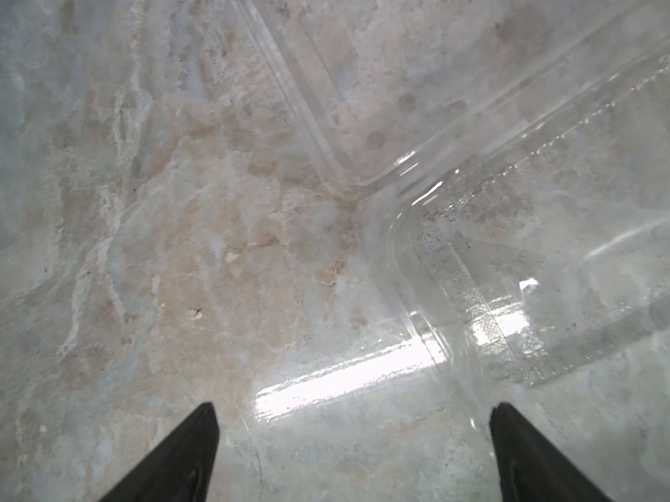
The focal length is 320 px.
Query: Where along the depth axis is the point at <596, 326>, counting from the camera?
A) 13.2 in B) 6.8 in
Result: B
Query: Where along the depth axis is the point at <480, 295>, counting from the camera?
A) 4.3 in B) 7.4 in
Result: B
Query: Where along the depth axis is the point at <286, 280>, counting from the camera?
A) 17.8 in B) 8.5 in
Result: B
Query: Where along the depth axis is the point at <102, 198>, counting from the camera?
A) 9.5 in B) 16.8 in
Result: A
